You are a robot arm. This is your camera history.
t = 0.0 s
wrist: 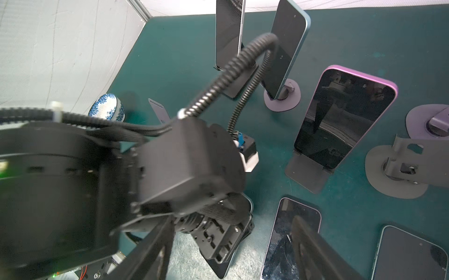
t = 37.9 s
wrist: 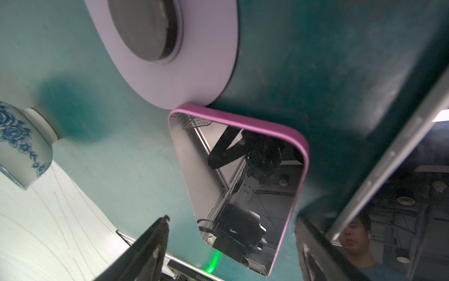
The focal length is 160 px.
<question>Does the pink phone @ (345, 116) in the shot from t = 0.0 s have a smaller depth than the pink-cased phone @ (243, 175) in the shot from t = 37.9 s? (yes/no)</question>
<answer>no</answer>
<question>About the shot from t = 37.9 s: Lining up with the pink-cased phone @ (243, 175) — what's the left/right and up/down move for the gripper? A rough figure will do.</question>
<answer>right by 1 centimeter, up by 3 centimeters</answer>
